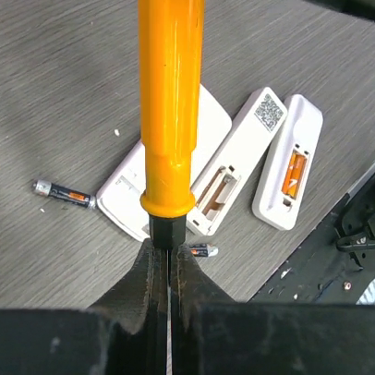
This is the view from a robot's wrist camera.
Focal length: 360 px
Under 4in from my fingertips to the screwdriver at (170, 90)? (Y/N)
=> Y.
